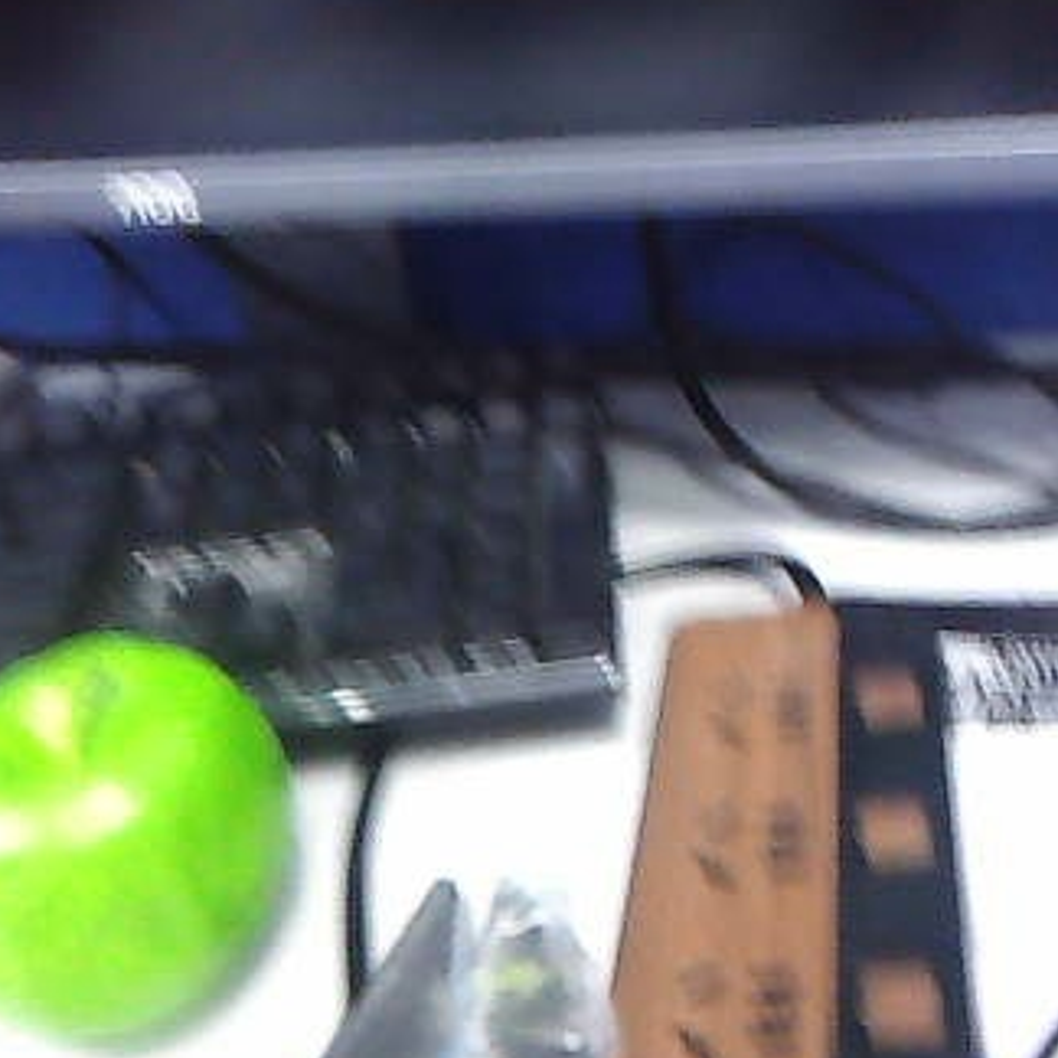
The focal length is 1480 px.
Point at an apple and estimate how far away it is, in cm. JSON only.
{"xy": [96, 840], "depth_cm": 29.7}
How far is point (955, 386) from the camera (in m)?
0.532
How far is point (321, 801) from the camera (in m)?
0.384
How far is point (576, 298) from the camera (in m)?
0.559
